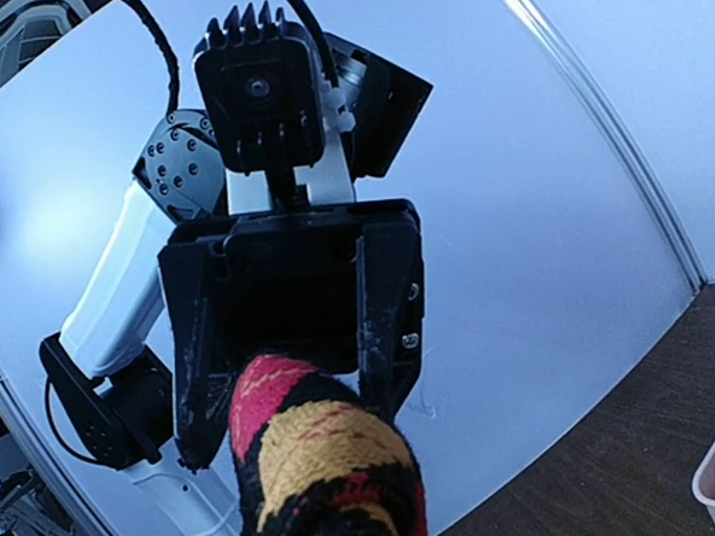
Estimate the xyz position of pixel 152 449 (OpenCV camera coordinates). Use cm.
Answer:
(-16.8, 15.1, 35.4)

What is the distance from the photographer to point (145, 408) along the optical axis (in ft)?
1.211

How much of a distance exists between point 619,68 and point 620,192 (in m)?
0.203

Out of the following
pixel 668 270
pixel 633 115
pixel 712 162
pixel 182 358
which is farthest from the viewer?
pixel 668 270

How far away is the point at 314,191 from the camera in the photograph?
188mm

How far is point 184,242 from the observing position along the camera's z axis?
0.589ft

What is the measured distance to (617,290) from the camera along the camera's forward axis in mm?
704

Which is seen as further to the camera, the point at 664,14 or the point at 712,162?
the point at 712,162

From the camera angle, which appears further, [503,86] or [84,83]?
[503,86]

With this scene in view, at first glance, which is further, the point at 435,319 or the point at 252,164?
the point at 435,319

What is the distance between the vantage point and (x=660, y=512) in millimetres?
371

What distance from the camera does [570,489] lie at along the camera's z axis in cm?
50.0

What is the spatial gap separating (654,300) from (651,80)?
36.0cm

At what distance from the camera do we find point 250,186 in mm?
187

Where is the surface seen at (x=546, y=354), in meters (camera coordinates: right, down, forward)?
(0.285, 0.129, 0.681)

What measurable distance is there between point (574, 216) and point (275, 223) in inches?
25.37

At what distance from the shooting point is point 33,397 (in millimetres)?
571

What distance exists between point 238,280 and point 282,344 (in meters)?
0.033

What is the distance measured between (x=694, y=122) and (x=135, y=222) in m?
0.706

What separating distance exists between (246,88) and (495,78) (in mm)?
657

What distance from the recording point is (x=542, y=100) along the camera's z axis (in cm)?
70.3

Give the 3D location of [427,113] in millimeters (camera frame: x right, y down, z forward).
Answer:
(103, -225, 674)

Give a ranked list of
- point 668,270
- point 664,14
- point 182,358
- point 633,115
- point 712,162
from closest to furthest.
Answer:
point 182,358 < point 664,14 < point 712,162 < point 633,115 < point 668,270
